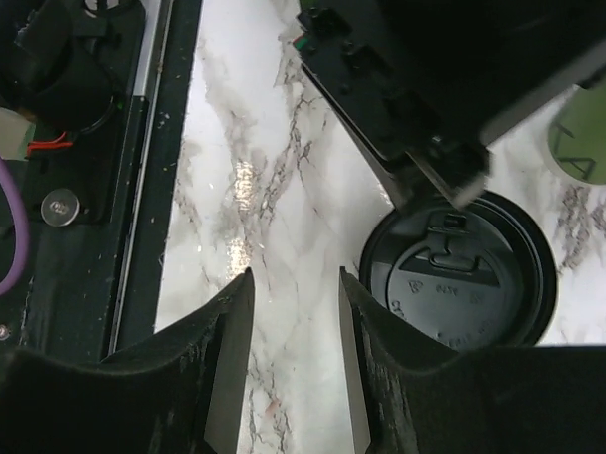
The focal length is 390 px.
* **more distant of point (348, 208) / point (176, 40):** Point (176, 40).
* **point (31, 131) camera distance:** 32.6 cm.
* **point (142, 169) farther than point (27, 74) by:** 8.9 cm.
